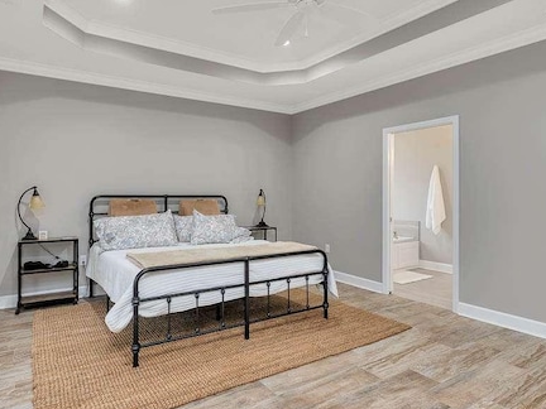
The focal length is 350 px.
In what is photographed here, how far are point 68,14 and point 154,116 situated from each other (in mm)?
1691

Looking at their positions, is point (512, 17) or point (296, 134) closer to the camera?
point (512, 17)

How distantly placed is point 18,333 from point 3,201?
5.16ft

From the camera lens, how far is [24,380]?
228cm

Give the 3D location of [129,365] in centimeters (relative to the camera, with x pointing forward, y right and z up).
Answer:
(254, -109, -121)

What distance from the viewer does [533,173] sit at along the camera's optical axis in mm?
3548

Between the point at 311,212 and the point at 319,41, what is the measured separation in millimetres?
2694

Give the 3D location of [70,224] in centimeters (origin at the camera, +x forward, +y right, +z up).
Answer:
(410, -250, -24)

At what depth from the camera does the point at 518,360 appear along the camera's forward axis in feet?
9.81

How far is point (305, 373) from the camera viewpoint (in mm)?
2617

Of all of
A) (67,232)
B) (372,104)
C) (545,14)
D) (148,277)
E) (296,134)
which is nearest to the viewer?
(148,277)

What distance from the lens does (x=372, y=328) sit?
3.49 metres

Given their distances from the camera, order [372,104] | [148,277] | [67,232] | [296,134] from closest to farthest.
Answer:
[148,277], [67,232], [372,104], [296,134]

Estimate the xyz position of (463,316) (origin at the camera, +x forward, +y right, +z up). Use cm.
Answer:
(399, 199, -119)

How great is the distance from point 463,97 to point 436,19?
39.6 inches

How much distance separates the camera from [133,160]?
4.57 metres

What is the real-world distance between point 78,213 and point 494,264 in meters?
4.67

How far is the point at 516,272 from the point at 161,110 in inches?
177

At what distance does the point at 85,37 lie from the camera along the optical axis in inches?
138

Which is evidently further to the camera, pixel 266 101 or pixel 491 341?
pixel 266 101

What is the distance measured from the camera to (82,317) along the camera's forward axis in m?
3.49

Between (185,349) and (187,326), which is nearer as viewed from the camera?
(185,349)

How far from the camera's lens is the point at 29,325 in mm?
3256
